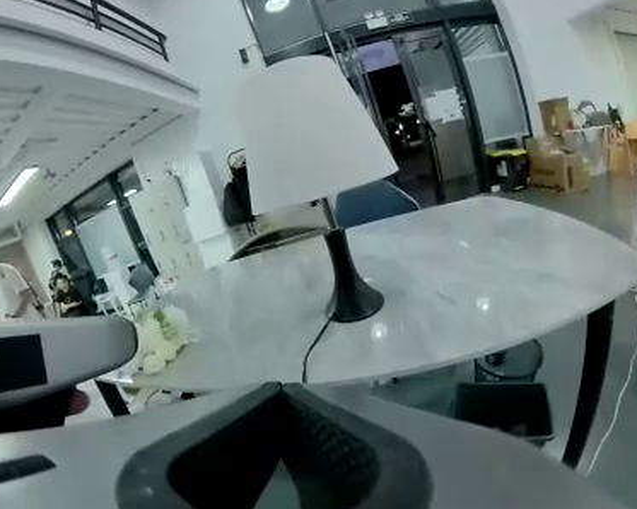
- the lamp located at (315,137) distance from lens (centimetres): 28
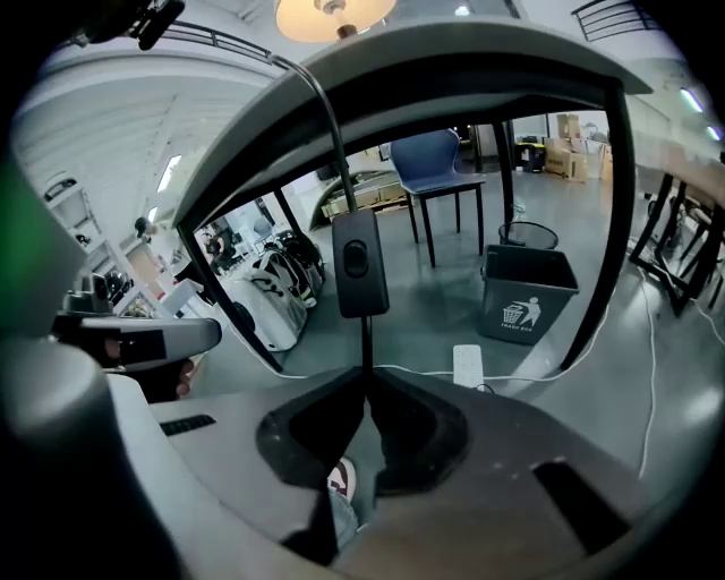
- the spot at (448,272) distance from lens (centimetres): 87
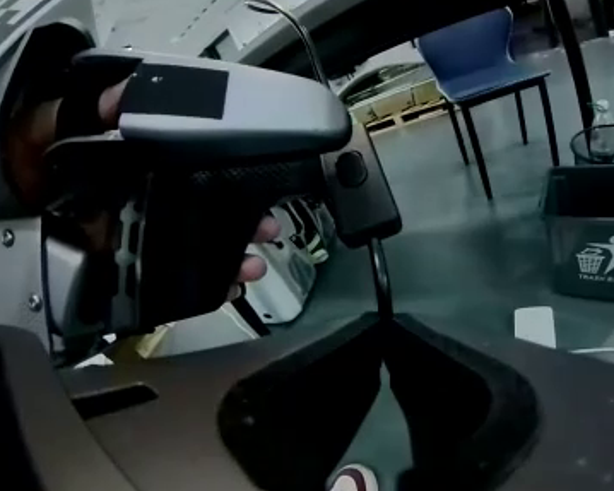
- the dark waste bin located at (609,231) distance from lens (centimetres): 25
